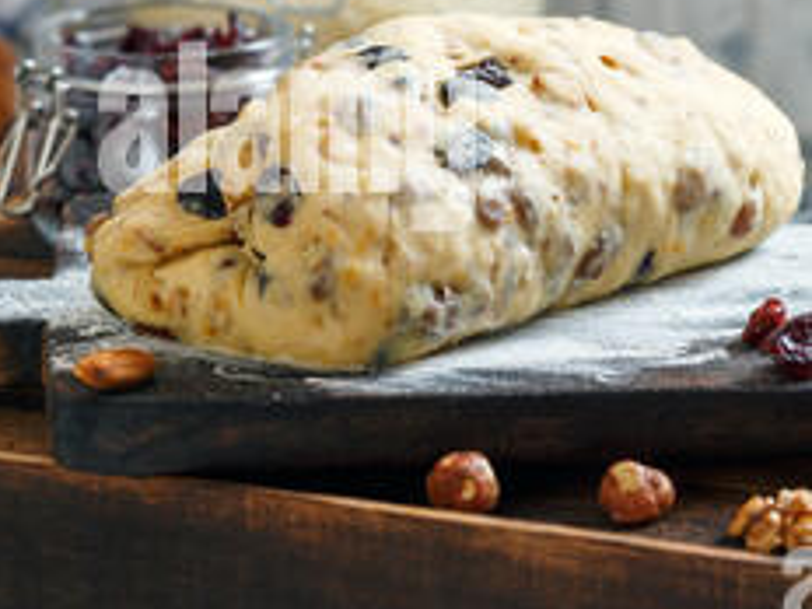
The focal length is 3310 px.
### How far back from the lens is the spot at [236, 540], in cm? Leave out the unit.
76.3

### distance camera the spot at [533, 246]
Report lengths in cm. Leave out the unit.
79.3

### what depth is the metal jar clasp seen at [33, 141] at
Report lengths in cm. Leave out the unit.
91.9

### Let me know whether the spot at [330, 425] is farther from the camera than 120 centimeters.
no

